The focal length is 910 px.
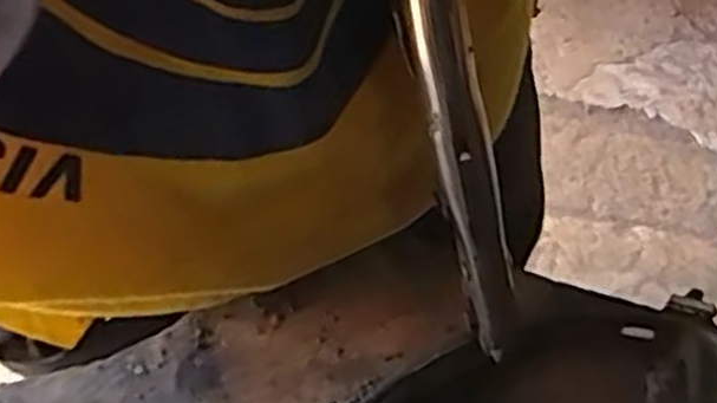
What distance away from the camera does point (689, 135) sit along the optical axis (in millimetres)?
1329

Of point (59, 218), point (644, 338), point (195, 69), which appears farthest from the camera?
point (644, 338)

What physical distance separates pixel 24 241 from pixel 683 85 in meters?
1.270

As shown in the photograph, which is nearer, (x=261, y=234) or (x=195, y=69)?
(x=195, y=69)

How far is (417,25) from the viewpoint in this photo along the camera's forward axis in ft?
0.717

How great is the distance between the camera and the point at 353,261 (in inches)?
13.86

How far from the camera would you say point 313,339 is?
0.341 m

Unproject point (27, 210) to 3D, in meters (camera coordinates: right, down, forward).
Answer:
(-0.084, 0.001, 0.264)

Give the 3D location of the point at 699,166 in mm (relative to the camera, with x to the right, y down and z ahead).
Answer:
(508, -50, 1303)

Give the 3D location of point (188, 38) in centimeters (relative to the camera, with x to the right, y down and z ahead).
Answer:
(-4.1, -4.0, 23.5)

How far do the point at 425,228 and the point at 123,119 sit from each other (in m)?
0.137

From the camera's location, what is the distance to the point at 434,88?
229 millimetres

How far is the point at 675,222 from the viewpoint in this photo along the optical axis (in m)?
1.258

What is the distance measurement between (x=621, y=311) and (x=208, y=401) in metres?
0.147

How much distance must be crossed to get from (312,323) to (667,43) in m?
1.226

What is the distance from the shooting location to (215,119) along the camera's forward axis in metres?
0.255

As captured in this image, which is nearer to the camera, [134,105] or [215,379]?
[134,105]

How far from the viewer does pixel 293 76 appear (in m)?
0.244

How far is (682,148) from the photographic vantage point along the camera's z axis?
4.342ft

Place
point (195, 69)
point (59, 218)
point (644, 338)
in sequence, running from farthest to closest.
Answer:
1. point (644, 338)
2. point (59, 218)
3. point (195, 69)

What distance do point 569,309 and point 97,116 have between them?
0.573 feet

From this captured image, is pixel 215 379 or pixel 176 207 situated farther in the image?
pixel 215 379

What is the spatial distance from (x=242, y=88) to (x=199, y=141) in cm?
2.2
